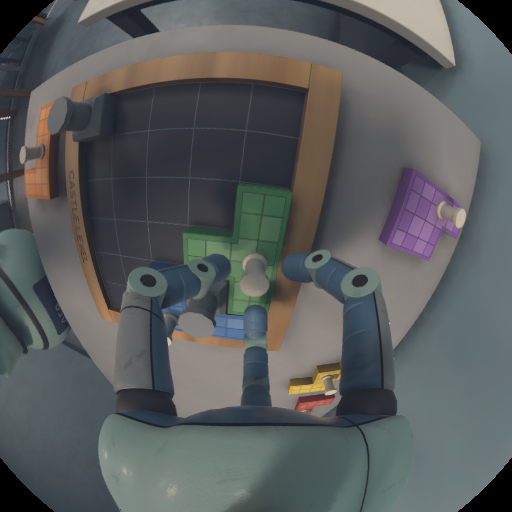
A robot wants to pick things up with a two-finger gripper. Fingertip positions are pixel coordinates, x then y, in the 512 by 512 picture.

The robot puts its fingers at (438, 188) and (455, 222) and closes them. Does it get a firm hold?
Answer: Yes

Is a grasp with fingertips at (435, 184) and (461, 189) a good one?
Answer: No

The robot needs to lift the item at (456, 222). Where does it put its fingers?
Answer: [[439, 229], [450, 192]]

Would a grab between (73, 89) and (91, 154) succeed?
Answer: Yes

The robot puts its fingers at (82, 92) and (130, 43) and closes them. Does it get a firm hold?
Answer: No

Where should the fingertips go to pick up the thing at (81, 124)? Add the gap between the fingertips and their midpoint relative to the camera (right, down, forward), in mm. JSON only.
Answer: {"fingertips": [[80, 146], [90, 88]], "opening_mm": 52, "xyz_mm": [-141, -115, 87]}

